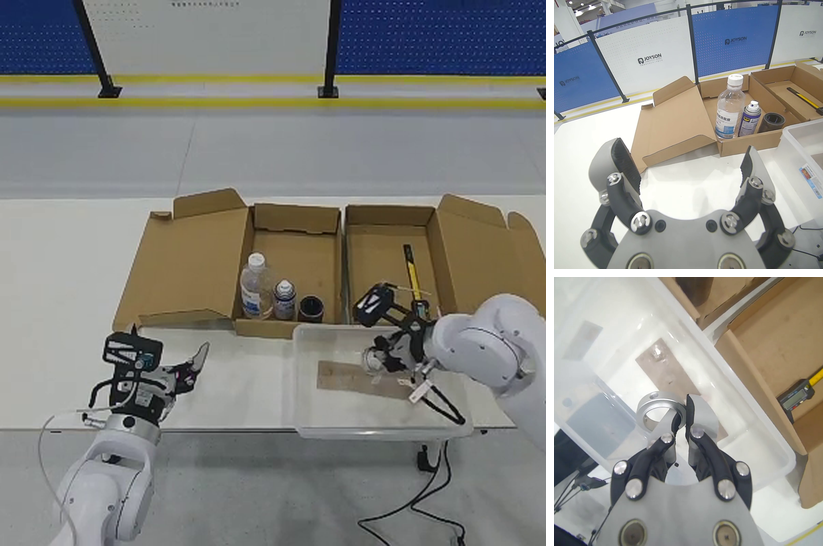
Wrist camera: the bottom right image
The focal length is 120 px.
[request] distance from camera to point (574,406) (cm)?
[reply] 16.3cm, roughly.
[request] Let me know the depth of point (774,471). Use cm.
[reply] Somewhere near 15.7cm.
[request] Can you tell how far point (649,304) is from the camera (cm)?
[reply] I'd estimate 17.6cm.
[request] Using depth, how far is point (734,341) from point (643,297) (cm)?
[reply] 16.4cm or so.
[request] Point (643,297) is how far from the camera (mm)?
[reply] Point (643,297) sits about 173mm away.
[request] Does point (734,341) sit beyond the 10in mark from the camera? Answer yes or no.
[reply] no
